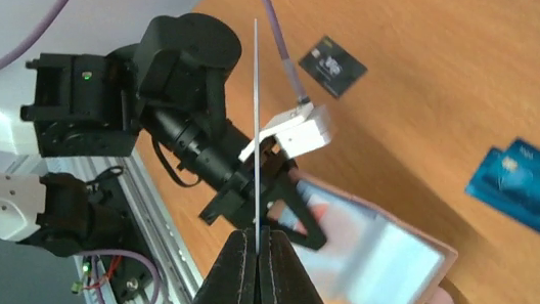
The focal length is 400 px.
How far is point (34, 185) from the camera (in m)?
0.457
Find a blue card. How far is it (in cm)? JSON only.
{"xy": [484, 187], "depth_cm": 37.5}
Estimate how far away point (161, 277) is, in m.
0.511
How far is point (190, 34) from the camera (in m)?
0.298
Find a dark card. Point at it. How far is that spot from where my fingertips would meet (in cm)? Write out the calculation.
Where the fingertips would meet: at (257, 251), depth ≈ 9.5 cm
Dark card: at (331, 66), depth ≈ 51.3 cm
Ahead = object depth - fingertip depth = 51.3 - 9.5 = 41.8 cm
Right of the fingertips ≈ 9.7 cm
Down from the fingertips ≈ -8.8 cm
Total distance = √(ahead² + right² + down²) = √(41.8² + 9.7² + (-8.8)²) = 43.8 cm
